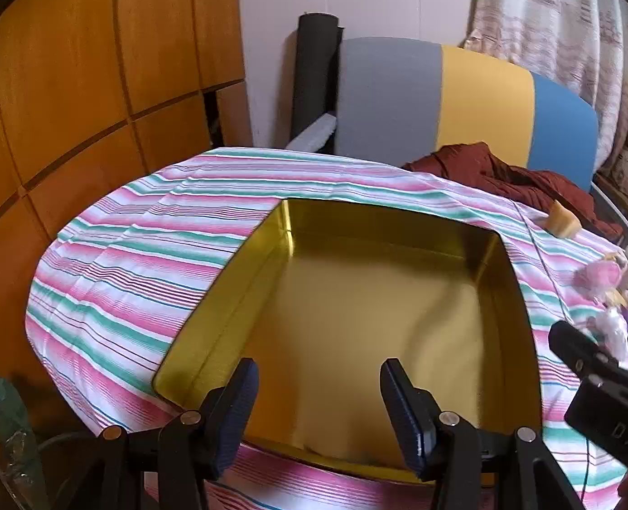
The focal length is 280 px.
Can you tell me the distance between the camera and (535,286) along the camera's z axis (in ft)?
0.89

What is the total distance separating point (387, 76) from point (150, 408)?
109.7cm

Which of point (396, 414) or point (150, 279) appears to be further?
point (150, 279)

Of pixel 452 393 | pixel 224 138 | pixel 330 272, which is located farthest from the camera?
pixel 224 138

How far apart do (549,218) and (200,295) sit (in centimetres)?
56.3

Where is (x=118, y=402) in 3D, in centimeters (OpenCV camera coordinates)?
(-18.9, 13.3, 19.0)

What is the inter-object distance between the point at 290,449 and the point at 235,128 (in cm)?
130.2

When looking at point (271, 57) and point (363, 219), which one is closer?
point (363, 219)

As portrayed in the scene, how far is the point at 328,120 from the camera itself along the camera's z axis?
93.6 cm

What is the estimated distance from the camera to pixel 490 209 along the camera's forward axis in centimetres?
40.8

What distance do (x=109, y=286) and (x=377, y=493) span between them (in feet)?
1.28

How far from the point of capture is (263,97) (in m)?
1.24

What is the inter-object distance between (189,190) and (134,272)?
0.777 ft

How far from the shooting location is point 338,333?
247 mm

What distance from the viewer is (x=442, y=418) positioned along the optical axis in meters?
0.07

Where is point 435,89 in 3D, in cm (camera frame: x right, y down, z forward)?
(42.1, -60.2, 79.9)

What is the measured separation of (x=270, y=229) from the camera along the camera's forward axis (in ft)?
1.06

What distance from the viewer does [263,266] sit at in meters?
0.32

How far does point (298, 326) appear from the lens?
255 mm

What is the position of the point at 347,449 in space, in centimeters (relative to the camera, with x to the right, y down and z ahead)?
(2.4, 13.9, 16.5)

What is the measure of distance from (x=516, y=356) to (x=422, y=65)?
1002 millimetres

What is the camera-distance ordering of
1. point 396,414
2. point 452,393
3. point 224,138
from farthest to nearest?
point 224,138, point 452,393, point 396,414

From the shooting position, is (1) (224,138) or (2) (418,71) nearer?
(2) (418,71)
